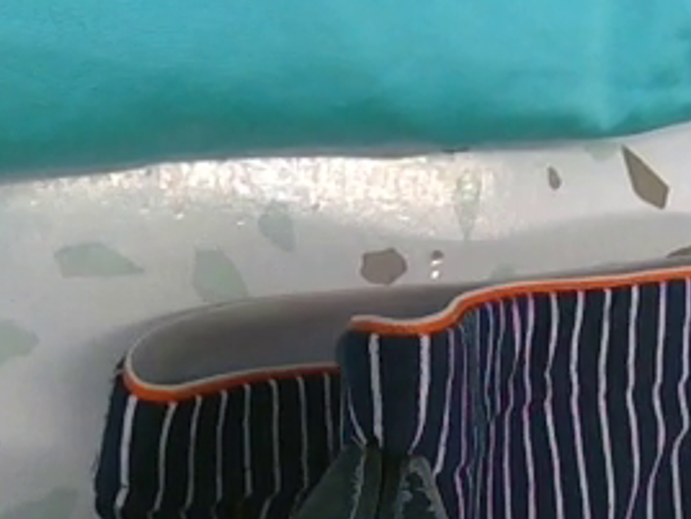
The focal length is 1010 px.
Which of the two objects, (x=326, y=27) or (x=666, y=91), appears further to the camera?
(x=666, y=91)

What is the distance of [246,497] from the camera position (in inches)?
7.24

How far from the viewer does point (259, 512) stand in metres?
0.18

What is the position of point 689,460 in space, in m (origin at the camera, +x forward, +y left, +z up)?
(0.226, -0.080, -0.047)

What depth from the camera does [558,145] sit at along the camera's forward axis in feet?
0.75

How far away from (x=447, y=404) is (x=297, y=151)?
0.07 metres

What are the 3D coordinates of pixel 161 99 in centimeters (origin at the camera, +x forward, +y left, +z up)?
(16.0, 2.8, 2.5)

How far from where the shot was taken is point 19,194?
0.612ft

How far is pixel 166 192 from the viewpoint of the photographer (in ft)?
0.64

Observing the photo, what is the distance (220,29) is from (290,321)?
0.213 ft

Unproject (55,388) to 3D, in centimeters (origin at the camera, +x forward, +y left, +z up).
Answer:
(18.9, 5.3, -2.4)

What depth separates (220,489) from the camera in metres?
0.18

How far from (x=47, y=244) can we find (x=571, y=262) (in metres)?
0.11

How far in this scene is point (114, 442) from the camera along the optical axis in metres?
0.19

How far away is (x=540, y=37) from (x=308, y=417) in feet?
0.27

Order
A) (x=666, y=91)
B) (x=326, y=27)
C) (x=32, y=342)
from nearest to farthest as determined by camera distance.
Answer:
(x=326, y=27)
(x=32, y=342)
(x=666, y=91)

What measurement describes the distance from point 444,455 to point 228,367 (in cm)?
5.1

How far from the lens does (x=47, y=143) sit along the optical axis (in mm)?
159

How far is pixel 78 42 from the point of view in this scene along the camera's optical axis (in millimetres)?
150

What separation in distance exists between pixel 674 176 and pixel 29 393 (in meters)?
0.15

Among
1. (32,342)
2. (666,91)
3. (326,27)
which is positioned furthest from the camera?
(666,91)
